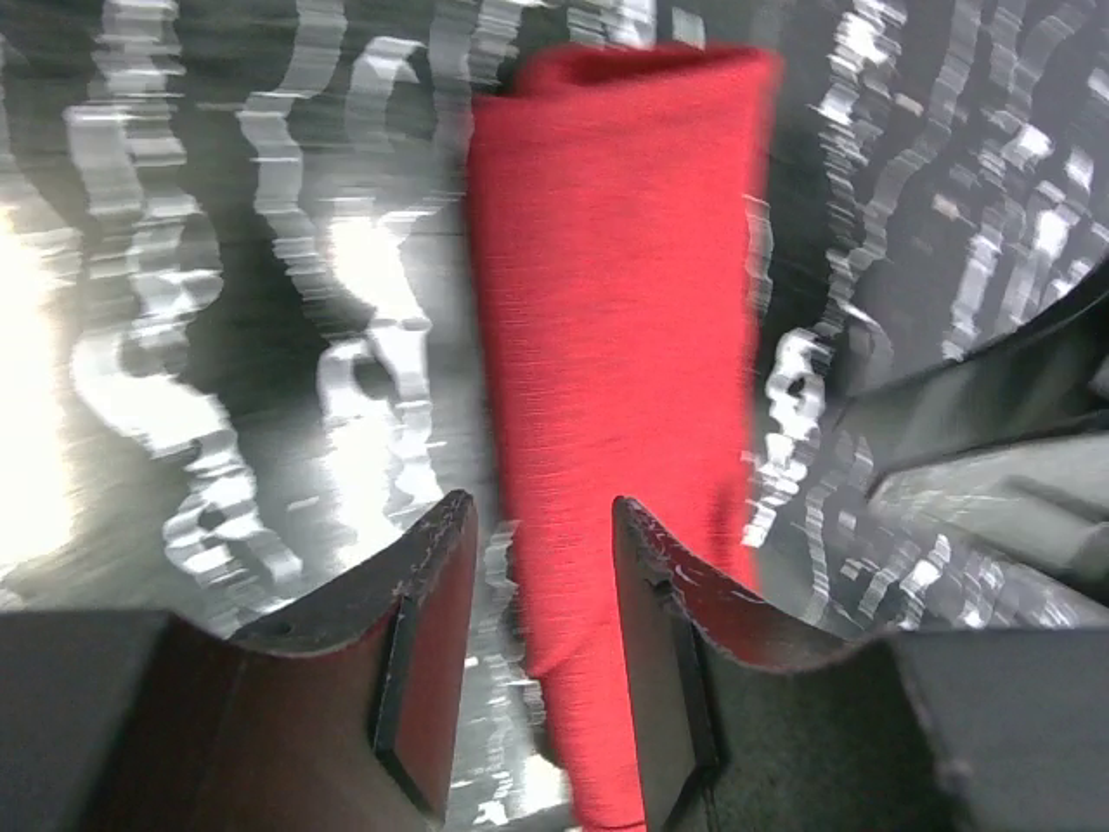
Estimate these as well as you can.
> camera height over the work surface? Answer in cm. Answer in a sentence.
The lens's height over the work surface is 18.4 cm.
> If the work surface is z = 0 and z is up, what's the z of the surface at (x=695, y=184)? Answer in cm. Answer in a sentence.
The surface at (x=695, y=184) is 3.2 cm above the work surface.
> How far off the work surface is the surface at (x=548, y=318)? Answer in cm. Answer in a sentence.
Relative to the work surface, the height of the surface at (x=548, y=318) is 2.8 cm.
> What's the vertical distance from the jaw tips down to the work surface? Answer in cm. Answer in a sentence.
The tool tip's height over the work surface is 6.5 cm.
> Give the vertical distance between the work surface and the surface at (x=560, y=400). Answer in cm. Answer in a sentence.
Measured up from the work surface, the surface at (x=560, y=400) is at 2.8 cm.
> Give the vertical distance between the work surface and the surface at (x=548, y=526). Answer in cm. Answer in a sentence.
The surface at (x=548, y=526) is 2.5 cm above the work surface.
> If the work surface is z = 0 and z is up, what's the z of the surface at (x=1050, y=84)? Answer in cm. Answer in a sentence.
Measured up from the work surface, the surface at (x=1050, y=84) is at 0.0 cm.
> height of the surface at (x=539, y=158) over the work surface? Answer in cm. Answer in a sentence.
Measured up from the work surface, the surface at (x=539, y=158) is at 2.7 cm.
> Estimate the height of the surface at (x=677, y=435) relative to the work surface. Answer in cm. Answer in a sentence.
The surface at (x=677, y=435) is 3.2 cm above the work surface.
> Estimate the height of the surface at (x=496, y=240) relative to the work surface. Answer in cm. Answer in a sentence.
Relative to the work surface, the height of the surface at (x=496, y=240) is 2.1 cm.
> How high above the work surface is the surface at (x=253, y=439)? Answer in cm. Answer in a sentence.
Measured up from the work surface, the surface at (x=253, y=439) is at 0.0 cm.
